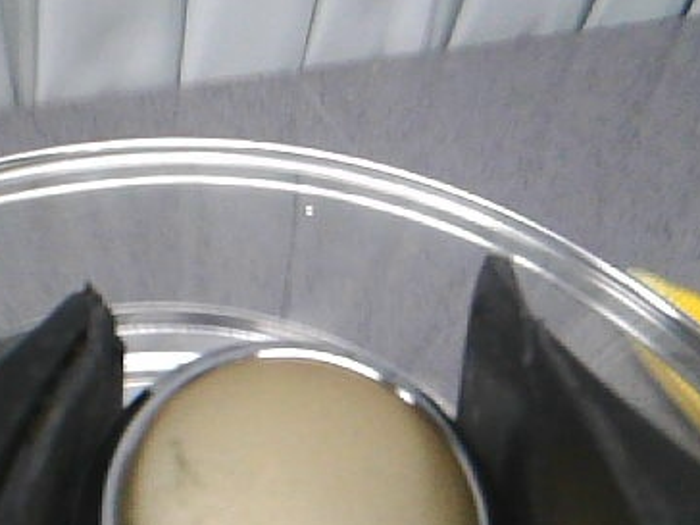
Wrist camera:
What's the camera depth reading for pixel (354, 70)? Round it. 68cm.
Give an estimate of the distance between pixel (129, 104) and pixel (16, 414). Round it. 53cm.
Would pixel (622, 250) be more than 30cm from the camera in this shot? Yes.
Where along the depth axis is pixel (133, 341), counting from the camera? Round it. 21cm.
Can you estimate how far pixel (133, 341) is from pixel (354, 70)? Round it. 50cm.
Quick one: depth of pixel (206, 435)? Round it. 10cm.
